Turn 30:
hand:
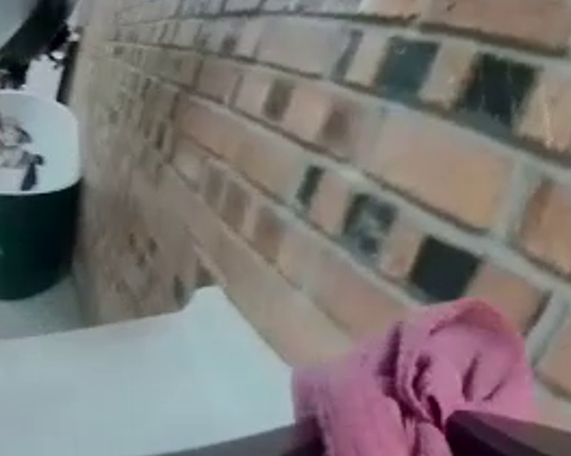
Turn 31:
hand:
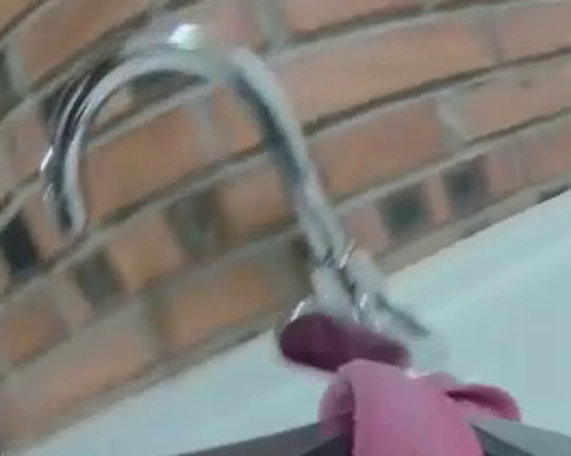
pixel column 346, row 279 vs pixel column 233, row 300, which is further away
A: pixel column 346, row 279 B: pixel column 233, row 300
B: pixel column 233, row 300
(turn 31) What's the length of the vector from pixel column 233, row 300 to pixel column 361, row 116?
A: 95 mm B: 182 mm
B: 182 mm
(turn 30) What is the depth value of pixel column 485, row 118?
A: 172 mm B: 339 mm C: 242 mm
A: 172 mm
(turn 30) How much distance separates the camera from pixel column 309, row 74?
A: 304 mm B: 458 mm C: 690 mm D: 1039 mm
A: 304 mm
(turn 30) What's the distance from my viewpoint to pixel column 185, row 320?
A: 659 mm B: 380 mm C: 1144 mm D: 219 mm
B: 380 mm
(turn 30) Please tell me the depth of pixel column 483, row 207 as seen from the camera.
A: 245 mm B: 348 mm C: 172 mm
C: 172 mm
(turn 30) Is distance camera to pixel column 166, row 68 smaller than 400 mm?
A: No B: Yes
A: No
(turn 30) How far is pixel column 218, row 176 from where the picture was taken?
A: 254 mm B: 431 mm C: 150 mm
B: 431 mm
